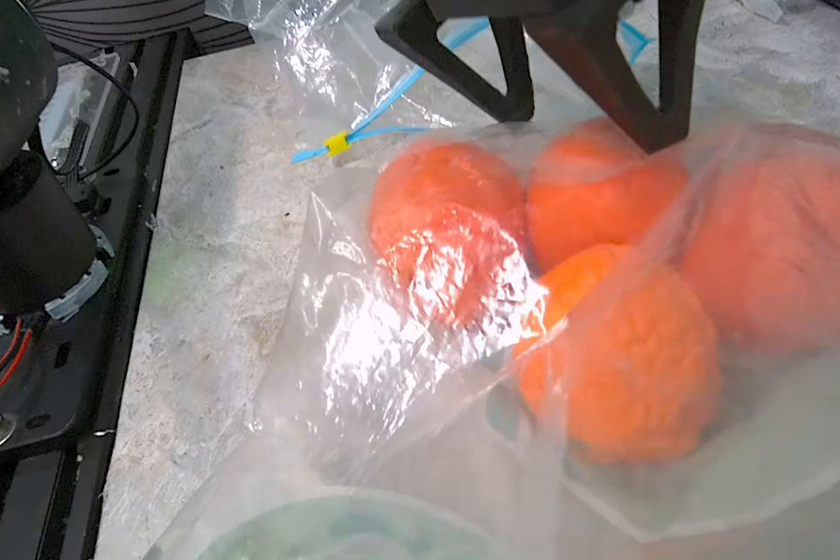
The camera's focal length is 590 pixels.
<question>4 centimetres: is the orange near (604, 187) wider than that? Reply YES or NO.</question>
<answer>YES</answer>
